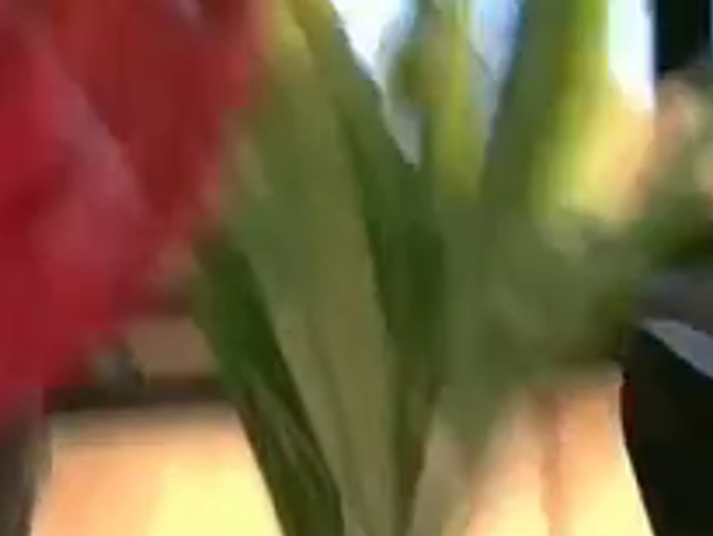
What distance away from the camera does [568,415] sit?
0.41 m

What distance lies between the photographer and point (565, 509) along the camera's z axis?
381 mm

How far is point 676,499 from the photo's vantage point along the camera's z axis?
100 mm

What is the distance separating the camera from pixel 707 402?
0.09 m

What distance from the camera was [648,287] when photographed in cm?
42.7

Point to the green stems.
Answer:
(401, 252)

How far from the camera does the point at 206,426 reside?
1.426ft
